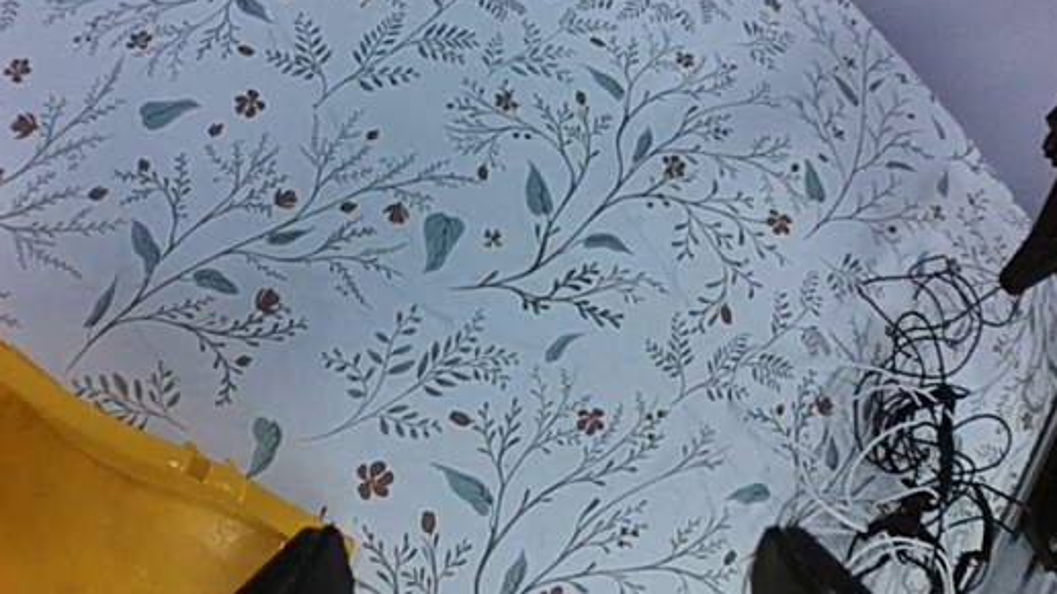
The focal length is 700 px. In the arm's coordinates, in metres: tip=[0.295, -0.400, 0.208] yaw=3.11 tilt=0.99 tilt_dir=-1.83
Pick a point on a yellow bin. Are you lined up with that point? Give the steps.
Yellow bin: at (72, 543)
Where the gripper would land if it went straight down: (392, 560)
Error right in the image ≈ -0.137 m
Error up in the image ≈ -0.013 m (measured parallel to the ground, though from here the point appears above the landing spot)
Image right, in the arm's axes = (cos(yaw), sin(yaw)) = (cos(3.11), sin(3.11)) = (-1.000, 0.032)
Image up, in the arm's axes = (-sin(yaw), cos(yaw)) = (-0.032, -1.000)
Move = error right * image right + error up * image up = -0.137 * (-1.000, 0.032) + (-0.013) * (-0.032, -1.000) = (0.137, 0.009) m
Target = tip + move = (0.295, -0.400) + (0.137, 0.009) = (0.432, -0.391) m
Length of the move = sqrt(0.137^2 + 0.009^2) = 0.137 m
Lined up (within 0.02 m)? 0.137 >= 0.02, so no
